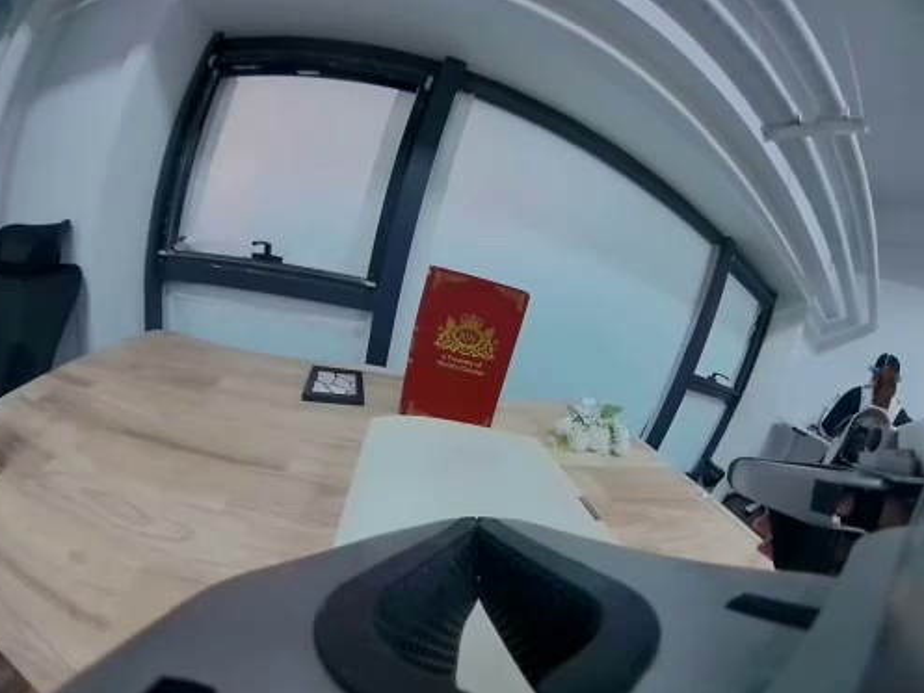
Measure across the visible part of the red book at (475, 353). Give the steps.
True span ~ 17.3 cm
Opposite edges: (413, 338), (510, 363)
Span in the image = sqrt((510 - 413)**2 + (363 - 338)**2) = 100 px
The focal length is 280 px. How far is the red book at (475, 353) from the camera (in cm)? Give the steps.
Depth = focal length * true span / span in the image = 280 * 17.3 / 100 = 48.4 cm
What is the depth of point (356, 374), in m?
0.597
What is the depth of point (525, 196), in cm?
95.8
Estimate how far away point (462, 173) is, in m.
0.879
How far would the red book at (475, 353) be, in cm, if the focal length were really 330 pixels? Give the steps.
Depth = focal length * true span / span in the image = 330 * 17.3 / 100 = 57.1 cm
